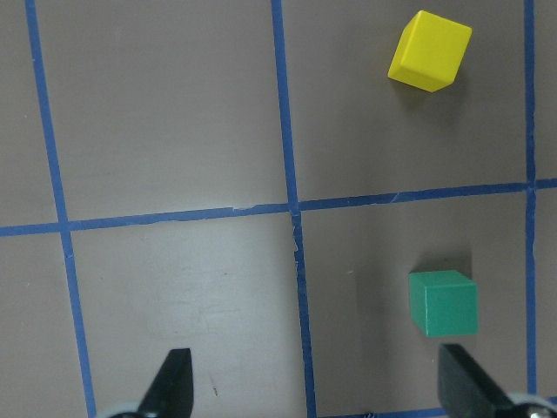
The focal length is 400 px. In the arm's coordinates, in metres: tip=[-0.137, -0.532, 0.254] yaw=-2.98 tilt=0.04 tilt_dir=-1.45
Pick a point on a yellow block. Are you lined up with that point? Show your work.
Yellow block: pixel (430, 51)
Where the gripper would land: (294, 247)
Offset right in the image ≈ 0.119 m
Offset up in the image ≈ 0.176 m
Image right, in the arm's axes = (cos(yaw), sin(yaw)) = (cos(-2.98), sin(-2.98)) = (-0.987, -0.161)
Image up, in the arm's axes = (-sin(yaw), cos(yaw)) = (0.161, -0.987)
Move = offset right × image right + offset up × image up = 0.119 × (-0.987, -0.161) + 0.176 × (0.161, -0.987) = (-0.089, -0.193) m
New position = tip + move = (-0.137, -0.532) + (-0.089, -0.193) = (-0.226, -0.725) m
Length of the move = √((-0.089)² + (-0.193)²) = 0.213 m
Lined up (within 0.02 m)? 0.213 ≥ 0.02, so no
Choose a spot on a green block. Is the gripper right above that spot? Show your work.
Green block: pixel (445, 302)
Where the gripper would land: (294, 247)
Offset right in the image ≈ 0.135 m
Offset up in the image ≈ -0.045 m
Image right, in the arm's axes = (cos(yaw), sin(yaw)) = (cos(-2.98), sin(-2.98)) = (-0.987, -0.161)
Image up, in the arm's axes = (-sin(yaw), cos(yaw)) = (0.161, -0.987)
Move = offset right × image right + offset up × image up = 0.135 × (-0.987, -0.161) + (-0.045) × (0.161, -0.987) = (-0.140, 0.023) m
New position = tip + move = (-0.137, -0.532) + (-0.140, 0.023) = (-0.277, -0.509) m
Length of the move = √((-0.140)² + 0.023²) = 0.142 m
Lined up (within 0.02 m)? 0.142 ≥ 0.02, so no
